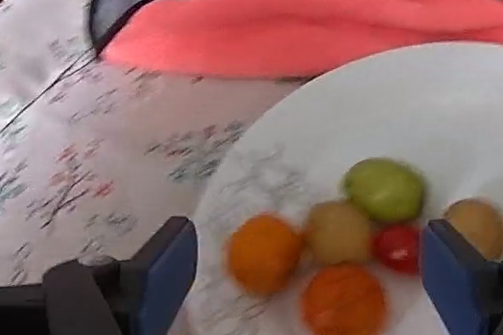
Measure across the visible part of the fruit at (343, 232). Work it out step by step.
Physical span ≈ 2.7 cm
Opposite edges: (304, 235), (374, 230)
Span in the image = √((374 − 304)² + (235 − 230)²) = 70 px
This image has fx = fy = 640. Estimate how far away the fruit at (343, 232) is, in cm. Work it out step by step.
Distance from the camera = focal length × physical span / span in the image = 640 × 2.7 / 70 = 24.7 cm
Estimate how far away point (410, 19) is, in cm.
32.4
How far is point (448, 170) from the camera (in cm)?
27.3
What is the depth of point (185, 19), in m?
0.356
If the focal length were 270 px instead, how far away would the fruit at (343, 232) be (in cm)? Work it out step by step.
Distance from the camera = focal length × physical span / span in the image = 270 × 2.7 / 70 = 10.4 cm
